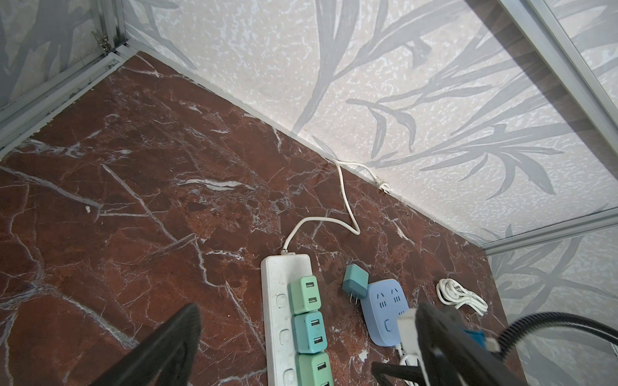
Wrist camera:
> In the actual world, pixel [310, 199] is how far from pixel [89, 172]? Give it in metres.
Approximately 0.347 m.
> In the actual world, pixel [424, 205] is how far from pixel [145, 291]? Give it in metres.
Approximately 0.711 m.
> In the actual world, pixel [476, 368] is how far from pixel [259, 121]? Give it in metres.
Approximately 0.493 m.
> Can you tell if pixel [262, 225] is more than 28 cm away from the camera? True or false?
True.
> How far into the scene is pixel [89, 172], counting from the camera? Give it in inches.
Somewhere near 11.3 in.
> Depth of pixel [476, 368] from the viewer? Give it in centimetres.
6.2 cm, roughly.
